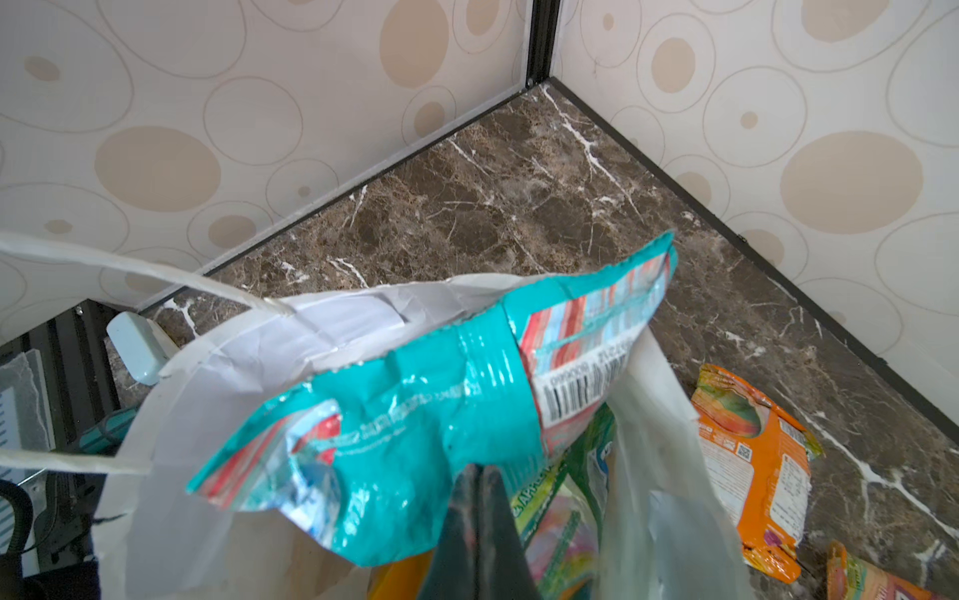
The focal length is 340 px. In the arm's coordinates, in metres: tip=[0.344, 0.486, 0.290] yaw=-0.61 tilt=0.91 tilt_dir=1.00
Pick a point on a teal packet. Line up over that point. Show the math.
Teal packet: pixel (414, 415)
Where the gripper would land: (487, 473)
Offset right in the picture ≈ -0.014 m
Offset up in the picture ≈ 0.015 m
Picture right, in the arm's axes = (cos(yaw), sin(yaw)) = (cos(-0.61), sin(-0.61)) = (0.820, -0.573)
Picture up, in the arm's axes = (-sin(yaw), cos(yaw)) = (0.573, 0.820)
Move = offset right × picture right + offset up × picture up = -0.014 × (0.820, -0.573) + 0.015 × (0.573, 0.820) = (-0.003, 0.020) m
Target = tip + move = (0.344, 0.486) + (-0.003, 0.020) = (0.341, 0.506) m
Distance to move = √((-0.003)² + 0.020²) = 0.02022 m
Lined up to begin with (within 0.02 m)? 0.02022 ≥ 0.02, so no
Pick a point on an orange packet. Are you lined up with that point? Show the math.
Orange packet: pixel (751, 451)
Where the gripper would land: (487, 473)
Offset right in the picture ≈ 0.241 m
Offset up in the picture ≈ 0.016 m
Picture right, in the arm's axes = (cos(yaw), sin(yaw)) = (cos(-0.61), sin(-0.61)) = (0.820, -0.573)
Picture up, in the arm's axes = (-sin(yaw), cos(yaw)) = (0.573, 0.820)
Move = offset right × picture right + offset up × picture up = 0.241 × (0.820, -0.573) + 0.016 × (0.573, 0.820) = (0.207, -0.125) m
Target = tip + move = (0.344, 0.486) + (0.207, -0.125) = (0.551, 0.361) m
Distance to move = √(0.207² + (-0.125)²) = 0.242 m
Lined up (within 0.02 m)? 0.242 ≥ 0.02, so no
